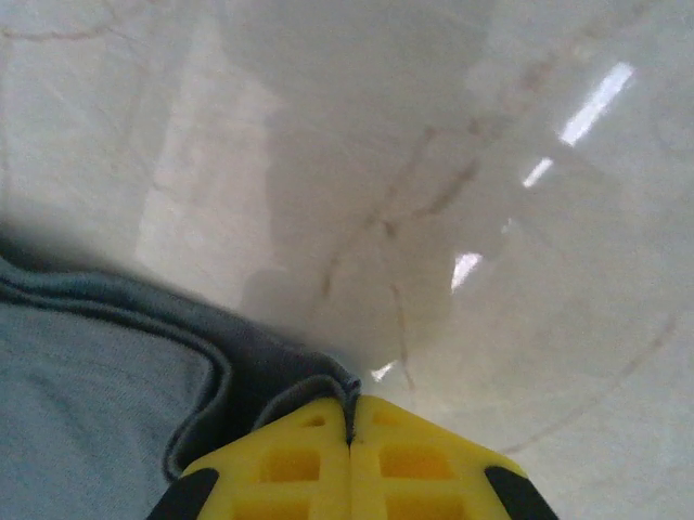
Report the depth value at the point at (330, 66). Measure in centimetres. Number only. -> 6.5
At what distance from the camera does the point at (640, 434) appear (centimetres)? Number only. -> 10.1
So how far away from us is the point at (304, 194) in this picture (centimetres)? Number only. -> 7.7
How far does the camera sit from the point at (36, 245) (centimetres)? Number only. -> 8.8
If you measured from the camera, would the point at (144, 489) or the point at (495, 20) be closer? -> point at (495, 20)
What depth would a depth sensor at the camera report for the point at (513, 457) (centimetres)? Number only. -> 11.0
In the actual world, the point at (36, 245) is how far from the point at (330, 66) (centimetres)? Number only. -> 7.1
